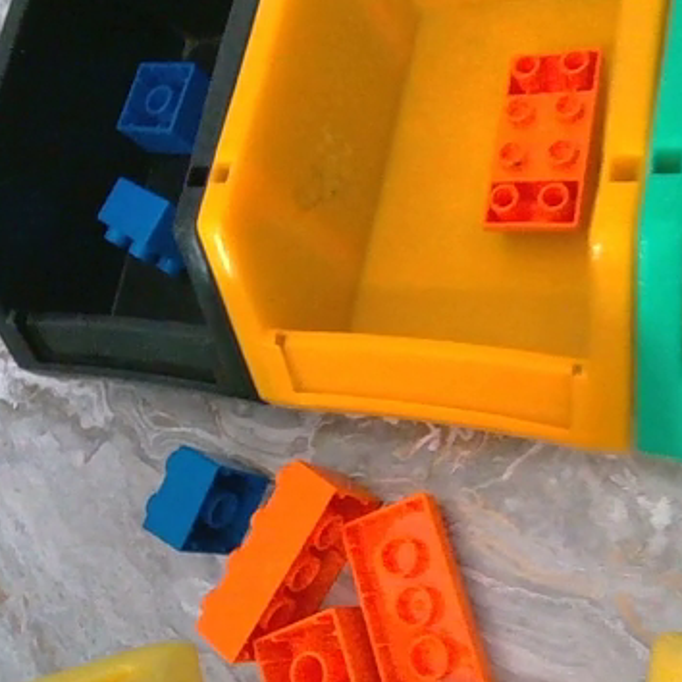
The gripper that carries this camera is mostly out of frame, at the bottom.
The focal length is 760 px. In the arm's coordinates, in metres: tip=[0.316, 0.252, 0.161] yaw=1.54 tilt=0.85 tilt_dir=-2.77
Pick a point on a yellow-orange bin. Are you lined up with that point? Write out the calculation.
Yellow-orange bin: pixel (415, 380)
Spot straight below the gripper: (624, 652)
Error right in the image ≈ -0.045 m
Error up in the image ≈ 0.076 m
Image right, in the arm's axes = (cos(yaw), sin(yaw)) = (cos(1.54), sin(1.54)) = (0.031, 1.000)
Image up, in the arm's axes = (-sin(yaw), cos(yaw)) = (-1.000, 0.031)
Move = error right * image right + error up * image up = -0.045 * (0.031, 1.000) + 0.076 * (-1.000, 0.031) = (-0.077, -0.043) m
New position = tip + move = (0.316, 0.252) + (-0.077, -0.043) = (0.239, 0.209) m
Length of the move = sqrt((-0.077)^2 + (-0.043)^2) = 0.088 m
Lined up (within 0.02 m)? 0.088 >= 0.02, so no
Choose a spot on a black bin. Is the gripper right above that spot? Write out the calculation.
Black bin: pixel (87, 341)
Spot straight below the gripper: (624, 652)
Error right in the image ≈ -0.178 m
Error up in the image ≈ 0.112 m
Image right, in the arm's axes = (cos(yaw), sin(yaw)) = (cos(1.54), sin(1.54)) = (0.031, 1.000)
Image up, in the arm's axes = (-sin(yaw), cos(yaw)) = (-1.000, 0.031)
Move = error right * image right + error up * image up = -0.178 * (0.031, 1.000) + 0.112 * (-1.000, 0.031) = (-0.118, -0.175) m
New position = tip + move = (0.316, 0.252) + (-0.118, -0.175) = (0.198, 0.077) m
Length of the move = sqrt((-0.118)^2 + (-0.175)^2) = 0.211 m
Lined up (within 0.02 m)? 0.211 >= 0.02, so no
